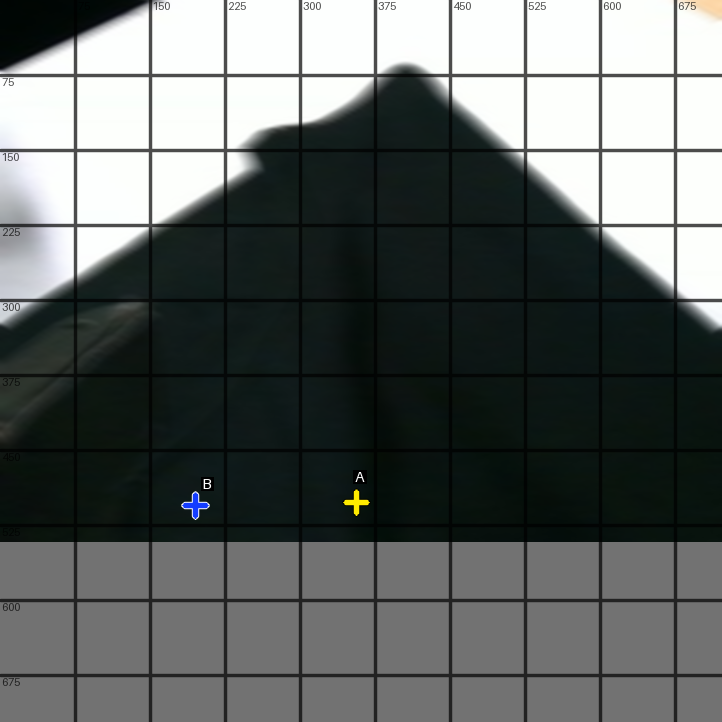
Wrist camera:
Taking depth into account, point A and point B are 6 cm apart.
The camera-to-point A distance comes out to 20 cm.
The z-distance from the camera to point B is 22 cm.
